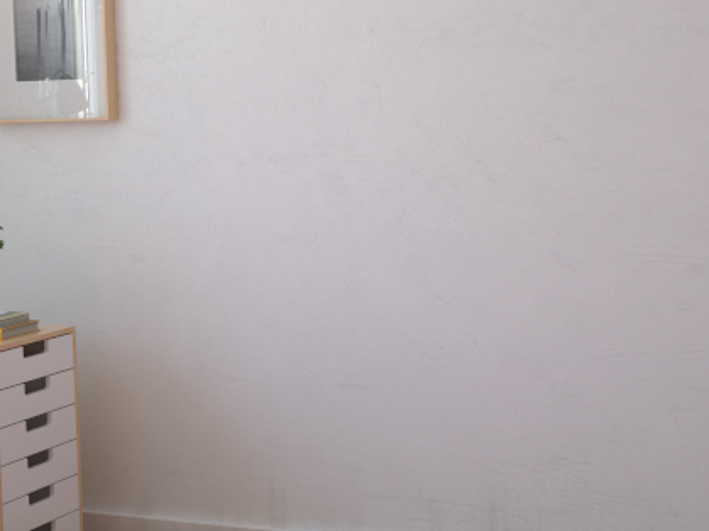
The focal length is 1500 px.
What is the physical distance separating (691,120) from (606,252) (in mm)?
391

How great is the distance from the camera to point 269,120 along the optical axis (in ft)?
13.4

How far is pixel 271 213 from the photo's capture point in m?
4.10

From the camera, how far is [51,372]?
159 inches

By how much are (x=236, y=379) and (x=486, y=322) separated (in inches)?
30.2

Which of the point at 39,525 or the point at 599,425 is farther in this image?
the point at 39,525

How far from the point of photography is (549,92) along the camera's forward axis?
12.2 ft

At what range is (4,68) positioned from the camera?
437cm

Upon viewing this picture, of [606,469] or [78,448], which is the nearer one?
[606,469]

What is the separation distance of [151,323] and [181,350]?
121mm

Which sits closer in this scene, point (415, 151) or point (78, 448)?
point (415, 151)

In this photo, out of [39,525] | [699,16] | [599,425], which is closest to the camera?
[699,16]

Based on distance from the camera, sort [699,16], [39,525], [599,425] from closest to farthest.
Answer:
[699,16] < [599,425] < [39,525]

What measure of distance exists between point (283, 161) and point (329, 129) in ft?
0.54

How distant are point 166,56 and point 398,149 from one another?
75 cm

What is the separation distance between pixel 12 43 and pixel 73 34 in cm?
21

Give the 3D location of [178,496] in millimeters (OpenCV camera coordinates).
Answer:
(-496, 649, 4334)

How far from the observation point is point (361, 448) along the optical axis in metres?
4.07

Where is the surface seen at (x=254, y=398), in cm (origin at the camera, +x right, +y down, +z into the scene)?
(-27, 36, 419)

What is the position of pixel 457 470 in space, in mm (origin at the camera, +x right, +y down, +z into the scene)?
(270, 533, 3955)

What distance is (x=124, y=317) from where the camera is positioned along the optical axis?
4.34 metres

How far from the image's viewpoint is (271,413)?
4.17m

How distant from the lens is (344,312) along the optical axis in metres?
4.04
